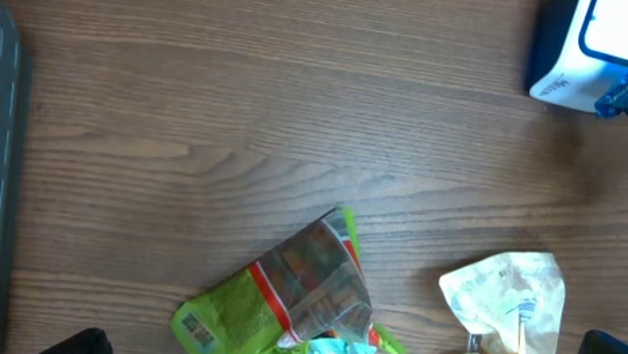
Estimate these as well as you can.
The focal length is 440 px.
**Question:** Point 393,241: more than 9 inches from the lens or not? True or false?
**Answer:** true

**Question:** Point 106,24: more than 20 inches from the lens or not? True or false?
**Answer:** false

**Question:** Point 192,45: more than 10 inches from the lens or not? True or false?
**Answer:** true

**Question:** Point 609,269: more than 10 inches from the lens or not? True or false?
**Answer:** true

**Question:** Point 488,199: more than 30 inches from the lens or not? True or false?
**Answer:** false

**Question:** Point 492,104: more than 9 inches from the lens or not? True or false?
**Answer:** true

